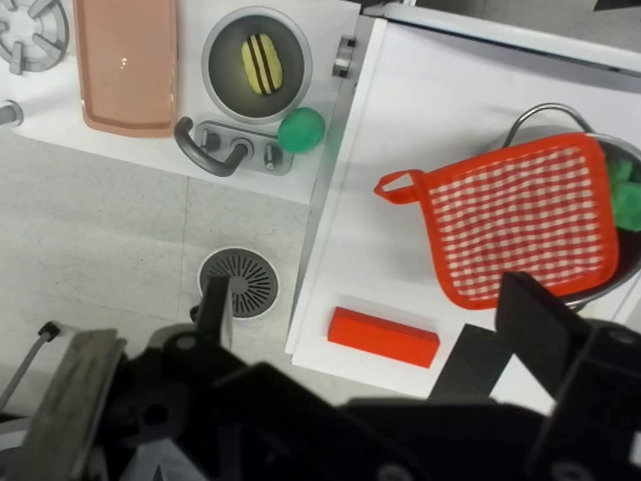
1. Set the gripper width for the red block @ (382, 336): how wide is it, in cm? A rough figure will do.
Maybe 3 centimeters.
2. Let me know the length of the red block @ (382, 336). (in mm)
close to 94 millimeters
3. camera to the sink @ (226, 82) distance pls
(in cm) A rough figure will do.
I'd say 74 centimeters.
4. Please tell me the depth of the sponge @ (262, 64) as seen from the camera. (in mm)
Roughly 716 millimeters from the viewpoint.
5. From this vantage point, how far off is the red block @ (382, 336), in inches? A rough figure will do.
Depth: 17 inches.
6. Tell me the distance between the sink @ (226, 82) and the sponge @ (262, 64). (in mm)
It's about 64 millimeters.
